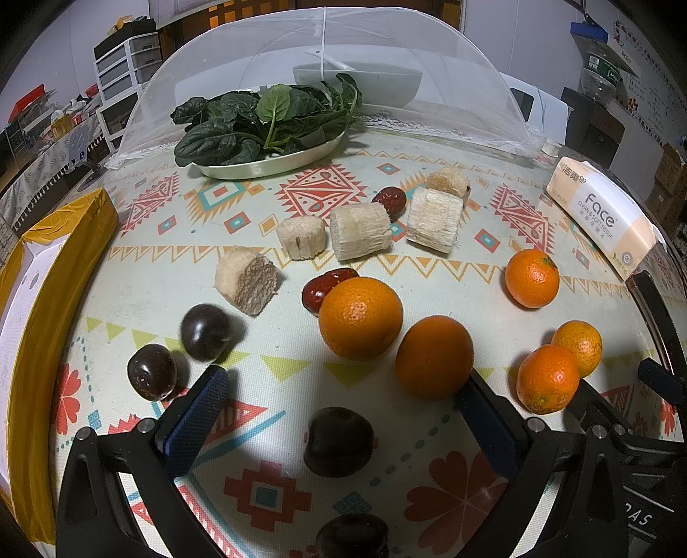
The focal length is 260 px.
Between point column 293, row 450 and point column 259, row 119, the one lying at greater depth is point column 259, row 119.
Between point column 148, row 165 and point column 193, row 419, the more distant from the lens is point column 148, row 165.
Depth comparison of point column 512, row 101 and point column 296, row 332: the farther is point column 512, row 101.
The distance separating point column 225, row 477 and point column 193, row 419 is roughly 0.04 meters.
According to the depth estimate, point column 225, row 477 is 0.08 meters from the camera.
